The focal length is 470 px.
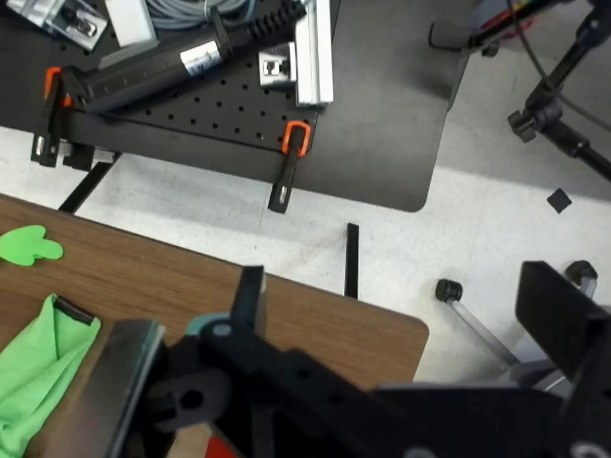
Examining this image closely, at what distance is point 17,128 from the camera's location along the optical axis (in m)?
0.550

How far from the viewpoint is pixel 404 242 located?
1.311 m

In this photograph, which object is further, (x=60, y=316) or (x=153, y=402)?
(x=60, y=316)

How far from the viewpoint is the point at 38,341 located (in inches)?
22.39

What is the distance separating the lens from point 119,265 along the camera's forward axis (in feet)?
1.892

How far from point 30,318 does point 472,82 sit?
3.877ft

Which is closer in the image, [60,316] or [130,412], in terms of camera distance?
[130,412]

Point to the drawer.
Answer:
[218,449]

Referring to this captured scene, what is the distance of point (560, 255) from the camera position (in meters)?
1.334

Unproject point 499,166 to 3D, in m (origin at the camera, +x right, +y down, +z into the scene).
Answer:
(0.547, -0.175, 1.304)

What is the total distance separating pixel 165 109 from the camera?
550 millimetres

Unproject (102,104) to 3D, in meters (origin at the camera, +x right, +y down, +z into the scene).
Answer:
(-0.219, -0.135, 0.512)

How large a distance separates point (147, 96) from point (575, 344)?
525 mm

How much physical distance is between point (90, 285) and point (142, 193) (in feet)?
2.503

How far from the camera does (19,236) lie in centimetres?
55.4

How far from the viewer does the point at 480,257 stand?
4.340ft

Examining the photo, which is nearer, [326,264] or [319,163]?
[319,163]

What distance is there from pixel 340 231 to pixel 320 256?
91 millimetres
